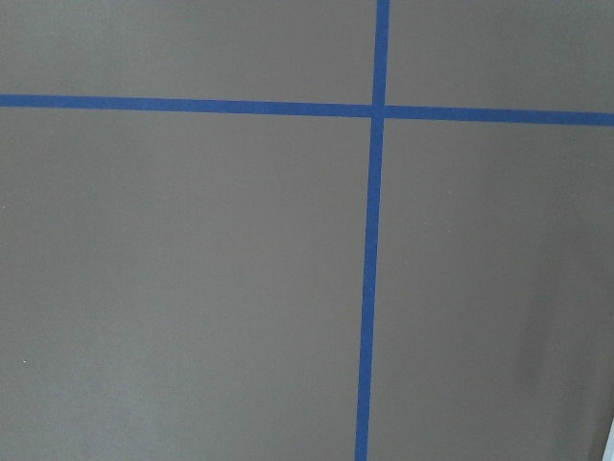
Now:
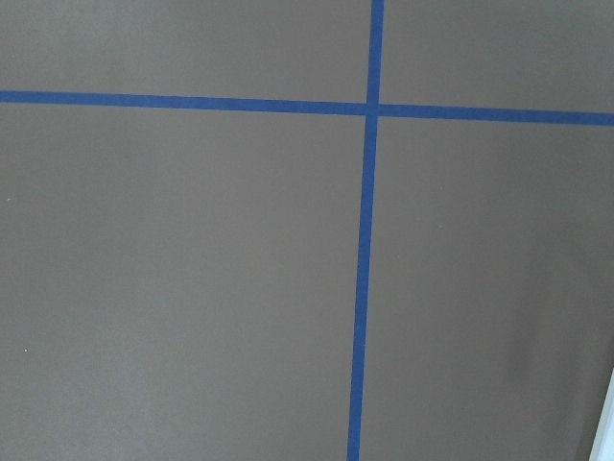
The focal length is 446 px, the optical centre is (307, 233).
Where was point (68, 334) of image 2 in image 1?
[67, 345]
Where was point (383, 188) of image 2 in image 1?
[389, 192]
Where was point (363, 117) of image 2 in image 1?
[369, 119]
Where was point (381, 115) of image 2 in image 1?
[387, 117]
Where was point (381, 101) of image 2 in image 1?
[387, 103]
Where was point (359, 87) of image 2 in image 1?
[365, 89]
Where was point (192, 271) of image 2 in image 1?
[194, 279]
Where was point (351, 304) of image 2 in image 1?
[358, 312]
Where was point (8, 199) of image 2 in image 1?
[2, 206]
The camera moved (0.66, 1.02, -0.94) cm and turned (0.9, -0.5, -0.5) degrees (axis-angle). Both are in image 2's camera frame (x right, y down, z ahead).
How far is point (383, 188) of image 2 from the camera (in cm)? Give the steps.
In image 1: (389, 192)
Lens distortion: small
Without the rotation = (389, 192) rotated by (-0.9, 0.5, 0.5) degrees = (393, 200)
Disparity in y = 200 - 188 = 12 px
Pixels from centre = 200 - 233 = -33 px
Depth = (focal length × move down - pixels from centre × move ahead) / disparity = (446 × 1.02 - (-33) × (-0.94)) / 12 = (454.92 - 31.02) / 12 = 423.9 / 12 = 35.3 cm
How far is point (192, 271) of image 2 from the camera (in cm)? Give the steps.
In image 1: (194, 279)
Lens distortion: small
Without the rotation = (194, 279) rotated by (-0.9, 0.5, 0.5) degrees = (198, 285)
Disparity in y = 285 - 271 = 14 px
Pixels from centre = 285 - 233 = 52 px
Depth = (focal length × move down - pixels from centre × move ahead) / disparity = (446 × 1.02 - 52 × (-0.94)) / 14 = (454.92 - (-48.88)) / 14 = 503.8 / 14 = 36.0 cm
